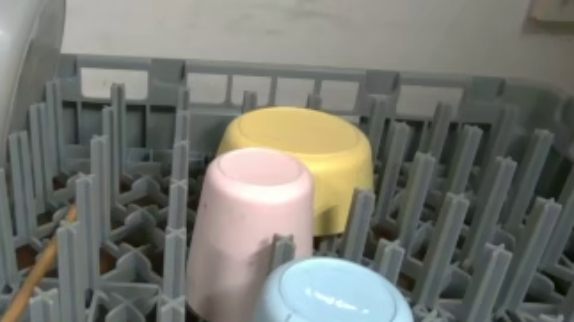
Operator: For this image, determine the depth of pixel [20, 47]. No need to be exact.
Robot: Pixel [20, 47] has a depth from the camera of 33cm.
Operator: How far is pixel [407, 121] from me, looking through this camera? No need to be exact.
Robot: Measured from the camera, pixel [407, 121] is 56cm away.
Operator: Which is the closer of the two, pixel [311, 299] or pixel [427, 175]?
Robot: Between pixel [427, 175] and pixel [311, 299], the nearer to the camera turns out to be pixel [311, 299].
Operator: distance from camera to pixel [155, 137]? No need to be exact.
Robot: Pixel [155, 137] appears at a camera distance of 53cm.
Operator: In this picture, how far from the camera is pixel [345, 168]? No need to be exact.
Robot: Pixel [345, 168] is at a depth of 38cm.
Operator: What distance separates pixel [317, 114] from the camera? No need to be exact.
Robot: Pixel [317, 114] has a depth from the camera of 43cm.
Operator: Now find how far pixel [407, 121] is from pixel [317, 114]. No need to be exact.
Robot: Measured in 3D, the distance from pixel [317, 114] to pixel [407, 121] is 15cm.
